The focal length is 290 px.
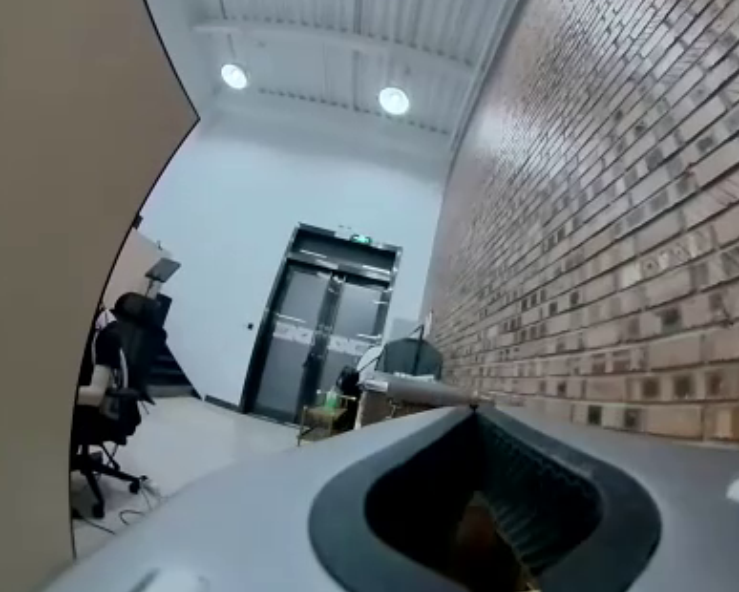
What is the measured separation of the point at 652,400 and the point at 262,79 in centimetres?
707.8

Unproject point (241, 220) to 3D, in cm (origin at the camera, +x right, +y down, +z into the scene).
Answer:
(-222.3, -123.1, 495.5)

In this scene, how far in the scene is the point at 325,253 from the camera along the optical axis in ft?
15.899

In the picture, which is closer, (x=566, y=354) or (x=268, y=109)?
(x=566, y=354)

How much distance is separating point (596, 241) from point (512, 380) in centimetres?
57.8

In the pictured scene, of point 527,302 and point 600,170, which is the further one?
point 527,302

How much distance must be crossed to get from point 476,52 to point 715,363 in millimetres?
5199

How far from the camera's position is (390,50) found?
3699 millimetres

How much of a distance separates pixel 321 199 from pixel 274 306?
1.944 meters

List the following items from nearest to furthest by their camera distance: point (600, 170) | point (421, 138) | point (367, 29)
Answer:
point (600, 170)
point (367, 29)
point (421, 138)

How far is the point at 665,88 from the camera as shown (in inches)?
12.66

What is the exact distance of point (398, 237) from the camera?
188.57 inches

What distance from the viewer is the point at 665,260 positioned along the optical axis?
34.5cm

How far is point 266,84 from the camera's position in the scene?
17.043 ft

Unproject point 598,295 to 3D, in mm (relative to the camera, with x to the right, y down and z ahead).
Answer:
(536, 7, 539)

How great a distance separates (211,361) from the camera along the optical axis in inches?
173.63

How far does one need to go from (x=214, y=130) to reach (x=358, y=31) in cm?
349.3

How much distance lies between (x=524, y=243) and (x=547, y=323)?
0.433 metres

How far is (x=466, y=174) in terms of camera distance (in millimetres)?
2964

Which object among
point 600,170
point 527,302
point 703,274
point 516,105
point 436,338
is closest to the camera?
point 703,274

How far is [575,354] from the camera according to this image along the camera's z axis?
0.595 meters

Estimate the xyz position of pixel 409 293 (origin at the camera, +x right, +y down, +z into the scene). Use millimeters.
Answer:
(622, -43, 4570)

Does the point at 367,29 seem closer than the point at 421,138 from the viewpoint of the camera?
Yes
